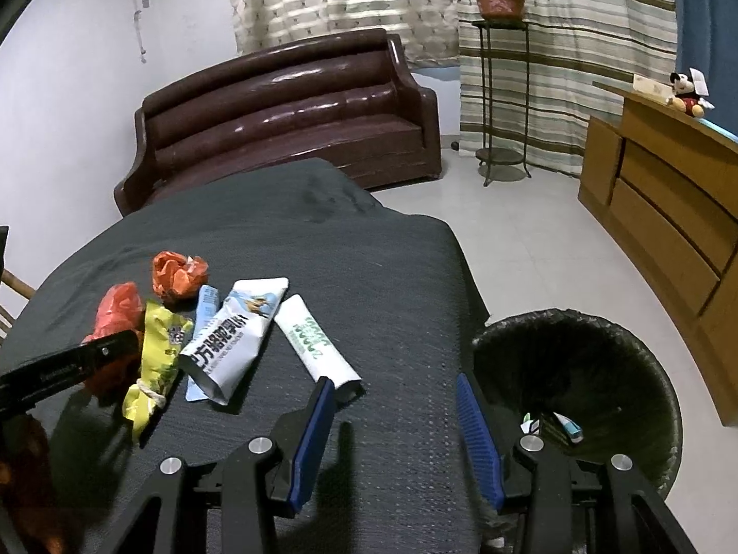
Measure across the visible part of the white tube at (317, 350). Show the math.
True size ≈ 1.8 cm
Endpoints: (302, 362), (330, 341)
Size in the image = √((330 - 302)² + (362 - 341)²) = 35 px
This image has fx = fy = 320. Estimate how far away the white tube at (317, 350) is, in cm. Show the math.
Distance = focal length × true size / size in the image = 320 × 1.8 / 35 = 16.5 cm
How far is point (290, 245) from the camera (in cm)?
25.0
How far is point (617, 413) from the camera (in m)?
0.258
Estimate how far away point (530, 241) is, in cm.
120.8
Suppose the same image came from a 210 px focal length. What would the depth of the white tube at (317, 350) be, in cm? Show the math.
Distance = focal length × true size / size in the image = 210 × 1.8 / 35 = 10.8 cm
